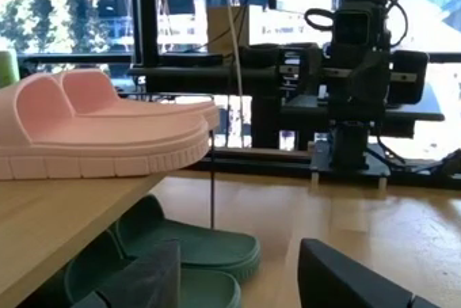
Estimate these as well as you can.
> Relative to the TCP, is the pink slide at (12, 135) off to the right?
No
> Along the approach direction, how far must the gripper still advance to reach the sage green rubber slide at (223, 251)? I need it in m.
0.303 m more.
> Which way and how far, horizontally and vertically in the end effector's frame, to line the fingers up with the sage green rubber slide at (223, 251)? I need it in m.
Move the gripper 0.010 m right and 0.166 m down.
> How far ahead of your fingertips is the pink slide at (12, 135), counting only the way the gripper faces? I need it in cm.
About 18.6 cm.
